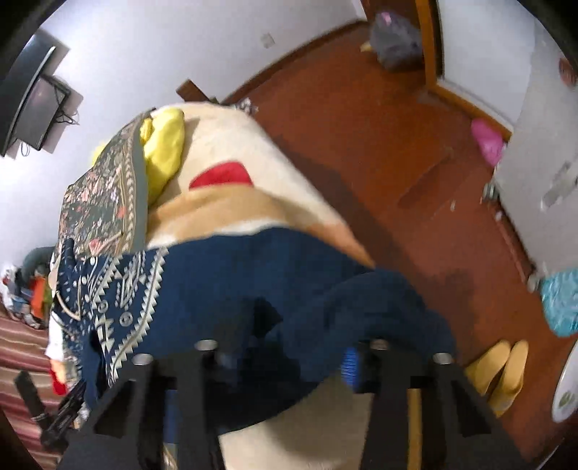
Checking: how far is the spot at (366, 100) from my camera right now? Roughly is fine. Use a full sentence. The spot at (366, 100) lies at roughly 854 millimetres from the camera.
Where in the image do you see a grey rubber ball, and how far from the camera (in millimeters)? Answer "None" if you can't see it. None
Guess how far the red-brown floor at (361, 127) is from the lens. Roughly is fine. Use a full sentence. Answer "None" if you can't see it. The red-brown floor at (361, 127) lies at roughly 827 millimetres from the camera.
